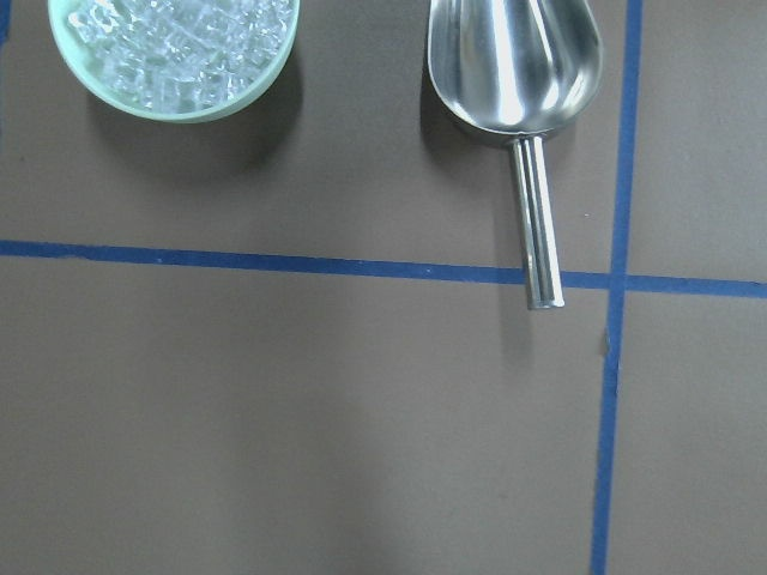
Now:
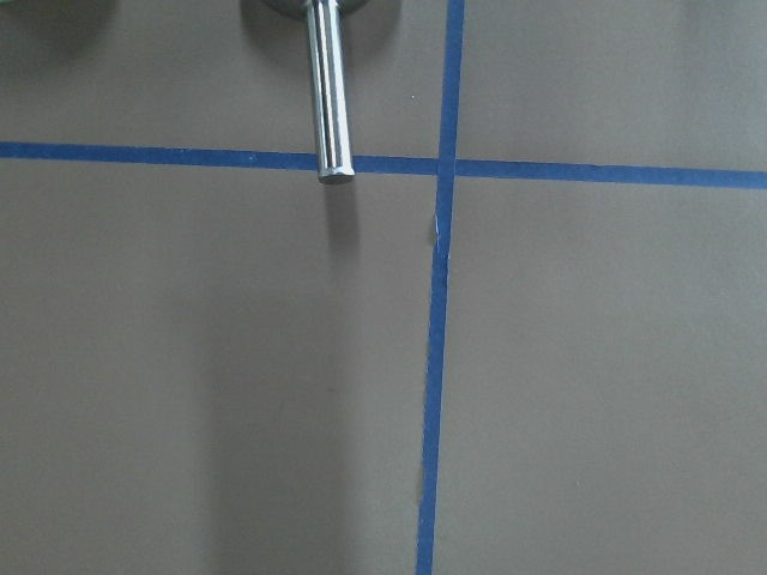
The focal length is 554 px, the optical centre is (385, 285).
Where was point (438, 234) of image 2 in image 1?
[609, 345]
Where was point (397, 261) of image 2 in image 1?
[569, 371]
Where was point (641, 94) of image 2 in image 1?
out of view
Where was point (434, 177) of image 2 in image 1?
[606, 291]
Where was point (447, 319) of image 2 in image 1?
[617, 427]
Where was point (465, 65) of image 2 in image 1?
[636, 186]
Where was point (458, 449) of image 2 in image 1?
[626, 553]
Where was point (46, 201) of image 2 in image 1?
[223, 308]
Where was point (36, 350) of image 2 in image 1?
[209, 454]
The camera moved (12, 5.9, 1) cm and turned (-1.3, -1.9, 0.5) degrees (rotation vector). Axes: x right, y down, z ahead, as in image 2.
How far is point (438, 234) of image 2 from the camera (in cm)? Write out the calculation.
In image 1: (609, 345)
Lens distortion: small
With the camera's turn undone = (609, 345) rotated by (1.3, 1.9, -0.5) degrees = (631, 331)
Disparity in x = 631 − 438 = 193 px
Pixels from centre = 631 − 385 = 246 px
Depth = (focal length × move right − pixels from centre × move ahead) / disparity = (554 × 12 − 246 × 1) / 193 = (6648 − 246) / 193 = 6402 / 193 = 33.2 cm
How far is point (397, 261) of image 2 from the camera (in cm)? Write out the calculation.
In image 1: (569, 371)
Lens distortion: small
With the camera's turn undone = (569, 371) rotated by (1.3, 1.9, -0.5) degrees = (590, 357)
Disparity in x = 590 − 397 = 193 px
Pixels from centre = 590 − 385 = 205 px
Depth = (focal length × move right − pixels from centre × move ahead) / disparity = (554 × 12 − 205 × 1) / 193 = (6648 − 205) / 193 = 6443 / 193 = 33.4 cm
